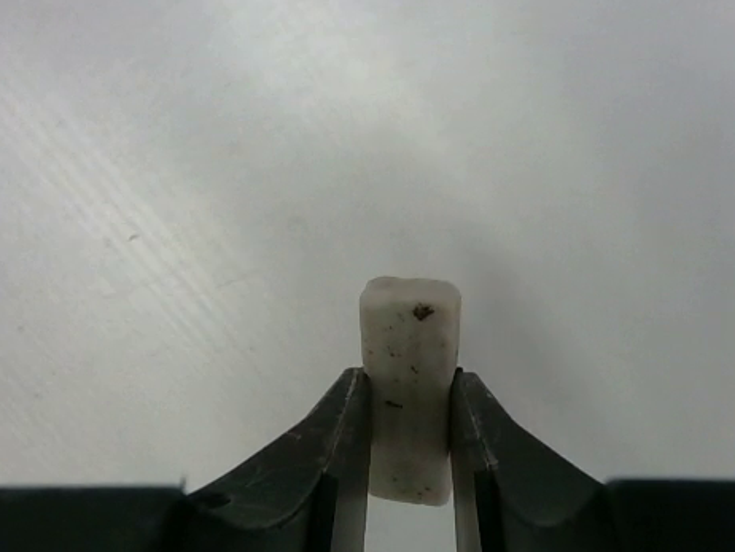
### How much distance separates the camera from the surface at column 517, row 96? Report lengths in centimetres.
approx. 21.4 cm

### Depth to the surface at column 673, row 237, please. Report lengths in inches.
approx. 8.8 in

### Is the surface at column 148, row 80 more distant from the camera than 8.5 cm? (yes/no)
yes

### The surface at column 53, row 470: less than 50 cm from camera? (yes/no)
yes

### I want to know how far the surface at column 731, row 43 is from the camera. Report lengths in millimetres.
approx. 213 mm

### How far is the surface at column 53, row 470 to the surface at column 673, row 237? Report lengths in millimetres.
approx. 241 mm

